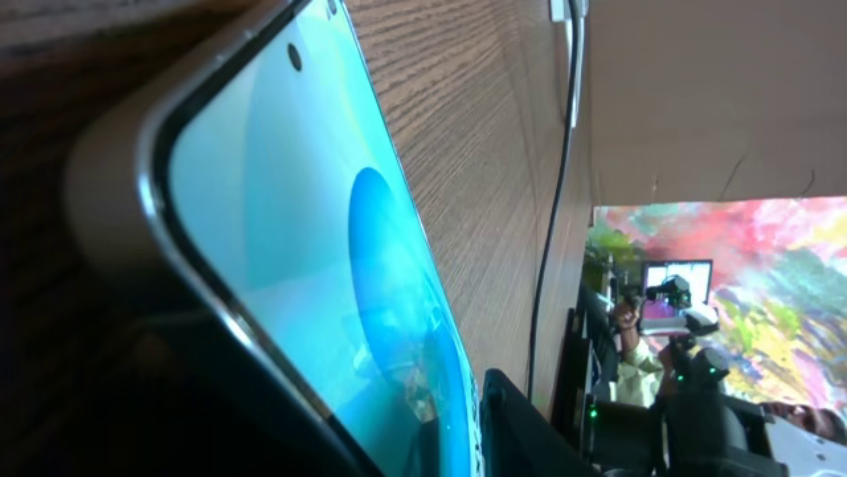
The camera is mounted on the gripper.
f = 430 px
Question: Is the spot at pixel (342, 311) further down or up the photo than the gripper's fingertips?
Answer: In the photo, the spot at pixel (342, 311) appears further up.

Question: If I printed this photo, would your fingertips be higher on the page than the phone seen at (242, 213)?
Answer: No.

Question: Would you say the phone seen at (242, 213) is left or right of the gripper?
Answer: Left, no doubt.

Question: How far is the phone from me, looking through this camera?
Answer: I'd say 5.2 cm.

